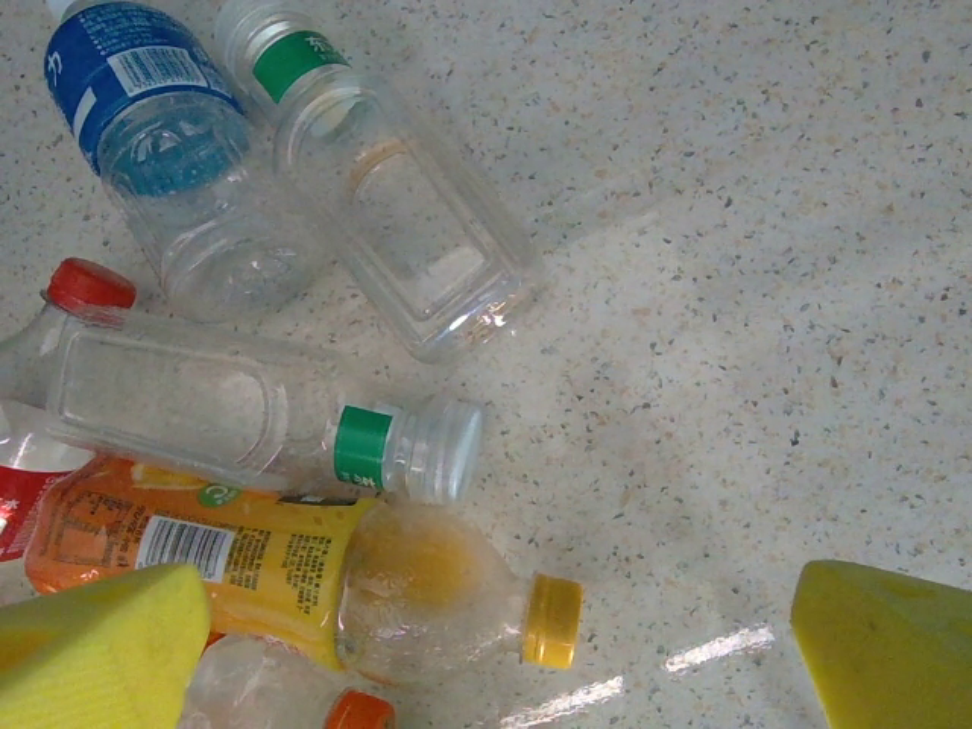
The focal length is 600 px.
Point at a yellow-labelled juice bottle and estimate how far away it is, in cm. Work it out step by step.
Pixel: (306, 570)
Opposite edges: (34, 539), (578, 619)
Span in the image = √((578 - 34)² + (619 - 539)²) = 550 px
True span ≈ 20.0 cm
Depth = focal length · true span / span in the image = 600 · 20.0 / 550 = 21.8 cm
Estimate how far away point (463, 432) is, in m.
0.216
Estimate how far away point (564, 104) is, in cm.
25.3
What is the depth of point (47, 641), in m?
0.067
